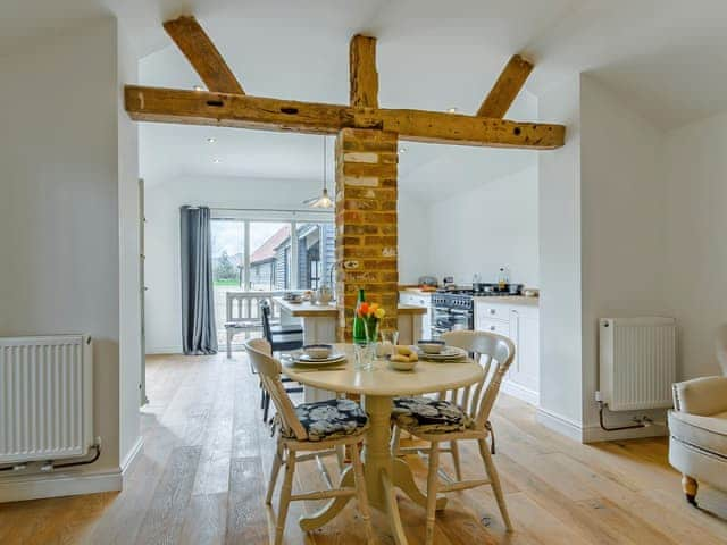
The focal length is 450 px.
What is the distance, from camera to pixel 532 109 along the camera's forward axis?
403 centimetres

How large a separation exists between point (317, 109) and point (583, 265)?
2050mm

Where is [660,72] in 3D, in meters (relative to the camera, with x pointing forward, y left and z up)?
(2.87, -1.87, 1.27)

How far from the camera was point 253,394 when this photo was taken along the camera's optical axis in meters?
4.27

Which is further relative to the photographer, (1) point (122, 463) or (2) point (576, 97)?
(2) point (576, 97)

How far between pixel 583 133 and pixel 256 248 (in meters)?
5.00

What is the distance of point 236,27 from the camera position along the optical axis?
285 cm

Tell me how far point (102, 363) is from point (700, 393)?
313 cm

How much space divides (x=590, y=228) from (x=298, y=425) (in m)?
2.40

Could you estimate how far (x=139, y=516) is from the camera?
2.16 metres

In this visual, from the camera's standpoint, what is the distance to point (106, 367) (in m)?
2.43

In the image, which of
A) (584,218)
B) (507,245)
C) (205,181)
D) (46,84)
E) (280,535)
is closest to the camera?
(280,535)

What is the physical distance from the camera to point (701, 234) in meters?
3.08

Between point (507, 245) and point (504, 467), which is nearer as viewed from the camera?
point (504, 467)

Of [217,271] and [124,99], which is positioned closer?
[124,99]

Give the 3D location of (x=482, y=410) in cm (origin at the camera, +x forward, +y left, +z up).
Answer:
(203, -53, -62)

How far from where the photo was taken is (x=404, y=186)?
711cm

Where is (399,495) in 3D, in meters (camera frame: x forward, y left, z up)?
(2.35, -0.19, -1.16)

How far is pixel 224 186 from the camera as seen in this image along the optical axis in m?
6.66

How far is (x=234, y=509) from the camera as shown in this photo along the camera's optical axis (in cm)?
222

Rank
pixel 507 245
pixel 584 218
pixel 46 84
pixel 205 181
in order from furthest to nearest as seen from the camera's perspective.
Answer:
pixel 205 181, pixel 507 245, pixel 584 218, pixel 46 84

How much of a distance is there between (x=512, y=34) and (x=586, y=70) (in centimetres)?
58

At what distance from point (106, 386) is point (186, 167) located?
4.27m
